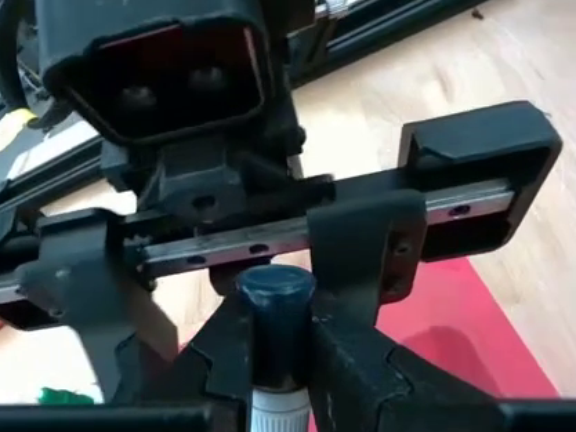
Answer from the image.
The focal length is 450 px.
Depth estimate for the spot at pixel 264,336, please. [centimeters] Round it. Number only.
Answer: 9
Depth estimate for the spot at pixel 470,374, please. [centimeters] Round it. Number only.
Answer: 22
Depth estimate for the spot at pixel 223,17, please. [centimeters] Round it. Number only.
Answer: 8
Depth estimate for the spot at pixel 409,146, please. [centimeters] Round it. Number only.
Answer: 13
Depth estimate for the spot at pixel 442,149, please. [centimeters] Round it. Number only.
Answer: 12
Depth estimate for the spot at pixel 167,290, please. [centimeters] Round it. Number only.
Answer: 35
